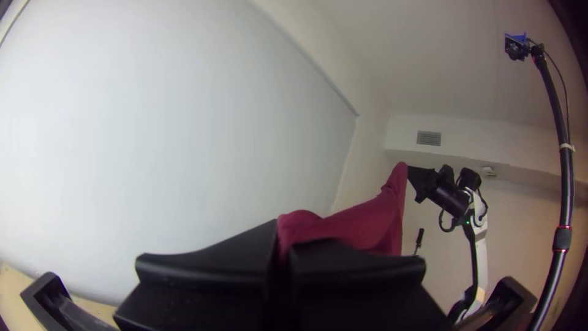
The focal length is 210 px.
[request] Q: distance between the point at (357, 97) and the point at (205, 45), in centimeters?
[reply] About 106.8cm.
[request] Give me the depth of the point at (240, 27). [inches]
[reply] About 27.7in.
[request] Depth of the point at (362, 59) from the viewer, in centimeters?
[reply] About 122.4cm.
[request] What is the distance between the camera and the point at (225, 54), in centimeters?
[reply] About 68.9cm.
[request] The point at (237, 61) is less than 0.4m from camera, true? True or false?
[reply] False.
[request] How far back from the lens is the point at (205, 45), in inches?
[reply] About 24.8in.
